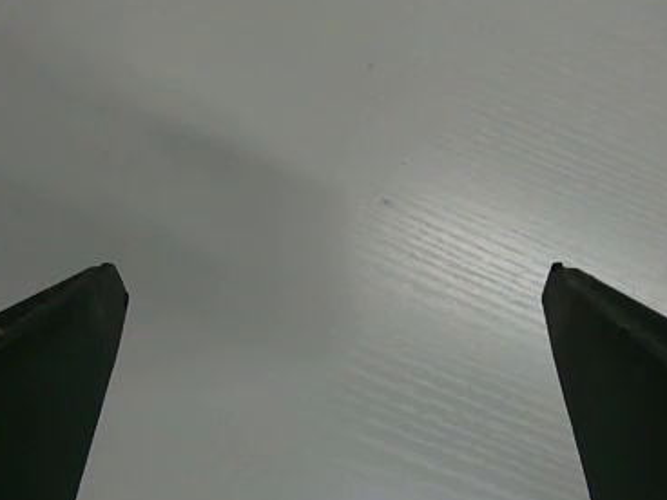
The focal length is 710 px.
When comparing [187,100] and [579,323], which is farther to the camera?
[187,100]

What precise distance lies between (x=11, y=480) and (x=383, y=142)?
0.627ft

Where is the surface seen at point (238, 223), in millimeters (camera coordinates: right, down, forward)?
(-36, -10, 269)

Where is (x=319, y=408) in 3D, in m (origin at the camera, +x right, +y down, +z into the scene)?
(-0.005, 0.061, 0.280)

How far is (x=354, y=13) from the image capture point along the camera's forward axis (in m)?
0.265

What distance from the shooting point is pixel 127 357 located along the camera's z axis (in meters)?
0.269

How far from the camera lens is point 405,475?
0.286 metres

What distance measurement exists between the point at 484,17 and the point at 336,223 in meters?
0.100

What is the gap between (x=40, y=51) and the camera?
0.837ft

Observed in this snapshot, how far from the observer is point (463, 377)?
0.934 ft

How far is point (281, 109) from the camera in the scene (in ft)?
0.873

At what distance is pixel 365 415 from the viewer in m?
0.282

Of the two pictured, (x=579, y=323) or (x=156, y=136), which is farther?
(x=156, y=136)

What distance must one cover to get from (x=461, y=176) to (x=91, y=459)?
0.575 ft

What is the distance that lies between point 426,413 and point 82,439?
0.570 ft

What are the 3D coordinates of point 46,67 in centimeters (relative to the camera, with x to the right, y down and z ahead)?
(-10.4, -6.6, 25.6)

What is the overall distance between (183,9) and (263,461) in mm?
173

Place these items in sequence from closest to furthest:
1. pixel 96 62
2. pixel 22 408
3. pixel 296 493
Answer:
pixel 22 408 → pixel 96 62 → pixel 296 493

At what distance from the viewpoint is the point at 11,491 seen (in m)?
0.109

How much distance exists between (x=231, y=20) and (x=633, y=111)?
0.541 ft

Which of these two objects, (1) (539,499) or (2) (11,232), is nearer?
(2) (11,232)

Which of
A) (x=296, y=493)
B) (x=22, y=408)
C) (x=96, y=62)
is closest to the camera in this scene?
(x=22, y=408)

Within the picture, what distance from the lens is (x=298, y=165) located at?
0.269m
